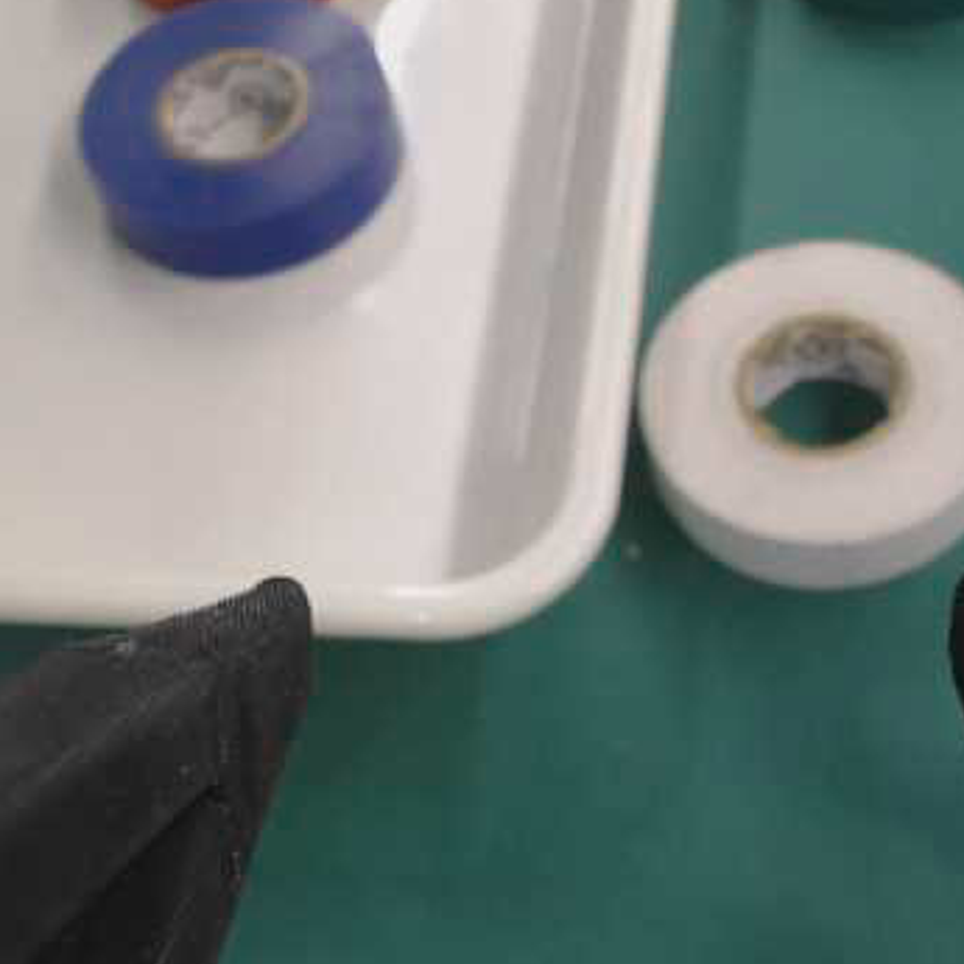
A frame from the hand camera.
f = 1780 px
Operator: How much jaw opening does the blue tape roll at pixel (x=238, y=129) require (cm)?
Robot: The width of the blue tape roll at pixel (x=238, y=129) is 7.1 cm.
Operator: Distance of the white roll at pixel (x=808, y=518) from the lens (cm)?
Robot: The camera sees the white roll at pixel (x=808, y=518) at a depth of 34.9 cm.
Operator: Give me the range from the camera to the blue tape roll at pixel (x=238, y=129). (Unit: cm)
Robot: The depth of the blue tape roll at pixel (x=238, y=129) is 43.4 cm.
